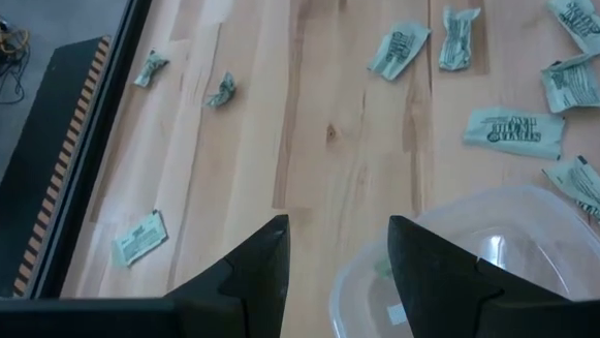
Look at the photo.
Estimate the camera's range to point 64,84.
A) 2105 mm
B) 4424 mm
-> A)
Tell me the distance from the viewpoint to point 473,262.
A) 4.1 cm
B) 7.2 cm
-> B)
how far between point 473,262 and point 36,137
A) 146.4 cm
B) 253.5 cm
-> B)
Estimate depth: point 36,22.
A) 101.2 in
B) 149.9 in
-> A)
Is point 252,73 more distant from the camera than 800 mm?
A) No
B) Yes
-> A)
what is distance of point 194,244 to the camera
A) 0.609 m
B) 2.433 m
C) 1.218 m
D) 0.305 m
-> D)
